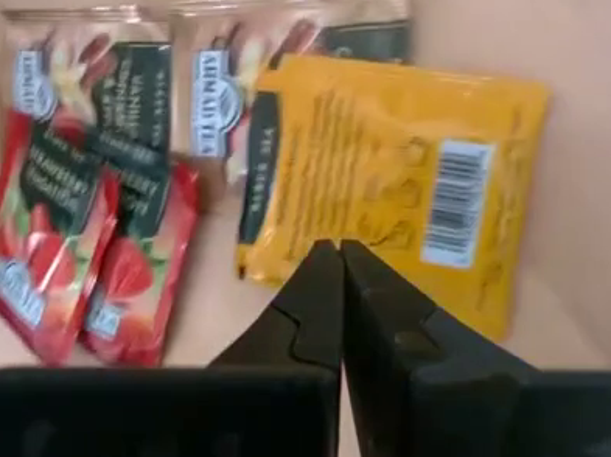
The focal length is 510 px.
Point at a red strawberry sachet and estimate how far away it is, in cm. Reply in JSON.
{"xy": [52, 216], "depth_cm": 17.3}
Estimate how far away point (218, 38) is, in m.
0.155
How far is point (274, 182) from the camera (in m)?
0.144
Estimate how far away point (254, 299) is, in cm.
15.3
